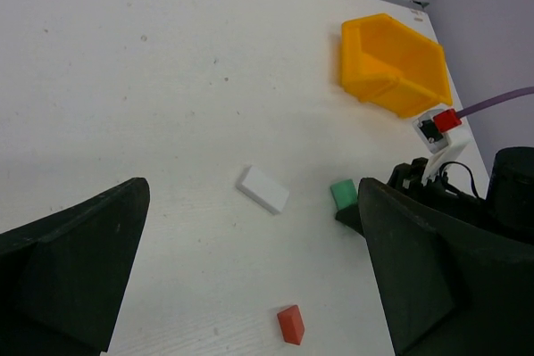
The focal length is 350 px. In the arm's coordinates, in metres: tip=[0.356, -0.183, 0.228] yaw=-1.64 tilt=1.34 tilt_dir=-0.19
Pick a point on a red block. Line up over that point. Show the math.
Red block: at (290, 319)
Where the gripper would land: (145, 265)
Error right in the picture ≈ 0.147 m
Error up in the picture ≈ -0.045 m
Picture right, in the arm's axes = (cos(yaw), sin(yaw)) = (cos(-1.64), sin(-1.64)) = (-0.069, -0.998)
Picture up, in the arm's axes = (-sin(yaw), cos(yaw)) = (0.998, -0.069)
Move = error right × picture right + error up × picture up = 0.147 × (-0.069, -0.998) + (-0.045) × (0.998, -0.069) = (-0.055, -0.144) m
New position = tip + move = (0.356, -0.183) + (-0.055, -0.144) = (0.301, -0.327) m
Length of the move = √((-0.055)² + (-0.144)²) = 0.154 m
Lined up before the move (within 0.02 m)? 0.154 ≥ 0.02, so no
